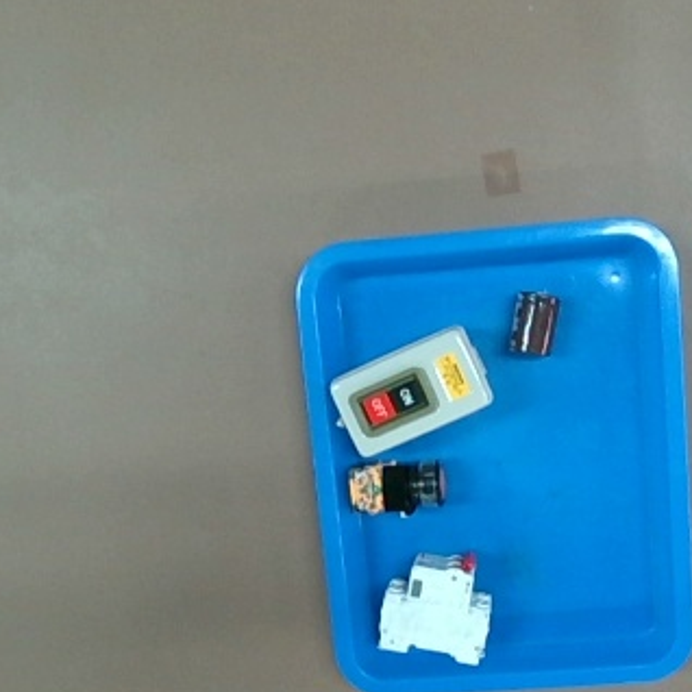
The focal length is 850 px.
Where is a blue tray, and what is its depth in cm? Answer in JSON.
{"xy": [571, 473], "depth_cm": 62.4}
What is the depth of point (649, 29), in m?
0.575
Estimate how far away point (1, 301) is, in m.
0.622
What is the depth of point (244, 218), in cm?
60.6
